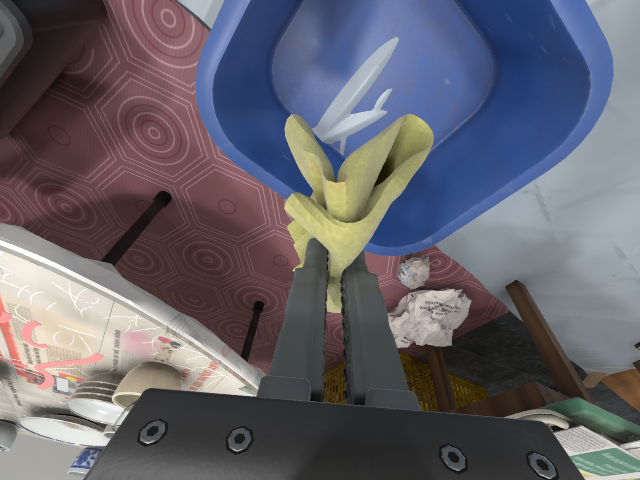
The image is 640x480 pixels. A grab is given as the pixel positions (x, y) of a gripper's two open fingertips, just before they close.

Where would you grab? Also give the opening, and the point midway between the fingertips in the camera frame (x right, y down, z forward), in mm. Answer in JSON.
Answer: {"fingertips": [[394, 274], [433, 266]], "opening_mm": 85, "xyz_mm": [204, 67, 639]}

